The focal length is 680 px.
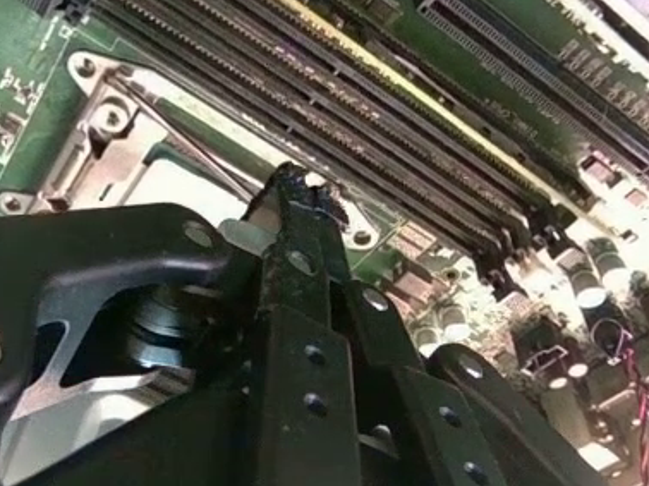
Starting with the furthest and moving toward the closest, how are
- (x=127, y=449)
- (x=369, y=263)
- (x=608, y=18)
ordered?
(x=369, y=263) > (x=608, y=18) > (x=127, y=449)

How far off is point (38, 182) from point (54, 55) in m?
0.043

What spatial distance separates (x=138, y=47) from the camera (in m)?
0.171

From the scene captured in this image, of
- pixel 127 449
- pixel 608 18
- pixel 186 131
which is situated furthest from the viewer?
pixel 186 131

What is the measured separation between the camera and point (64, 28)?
17.0 cm

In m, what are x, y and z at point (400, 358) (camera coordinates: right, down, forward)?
(0.012, 0.018, 0.110)

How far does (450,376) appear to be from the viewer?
0.114 meters

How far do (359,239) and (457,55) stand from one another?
0.205 ft

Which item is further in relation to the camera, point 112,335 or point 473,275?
point 473,275

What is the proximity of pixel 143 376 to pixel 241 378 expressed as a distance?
0.81 inches

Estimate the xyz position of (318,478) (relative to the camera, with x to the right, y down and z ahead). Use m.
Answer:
(-0.001, 0.024, 0.071)

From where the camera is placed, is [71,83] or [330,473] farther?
[71,83]

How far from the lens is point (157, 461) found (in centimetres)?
7.1

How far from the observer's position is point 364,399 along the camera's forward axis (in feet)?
0.337

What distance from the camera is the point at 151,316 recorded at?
0.345ft

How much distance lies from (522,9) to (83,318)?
0.129 m

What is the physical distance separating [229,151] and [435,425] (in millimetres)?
119

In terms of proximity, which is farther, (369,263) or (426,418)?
(369,263)

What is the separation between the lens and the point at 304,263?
0.125 m

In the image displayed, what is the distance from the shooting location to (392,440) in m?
0.093

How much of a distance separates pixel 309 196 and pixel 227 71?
47 millimetres

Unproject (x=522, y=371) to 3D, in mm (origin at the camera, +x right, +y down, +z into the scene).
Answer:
(64, 42, 231)

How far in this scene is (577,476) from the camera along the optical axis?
3.96 inches
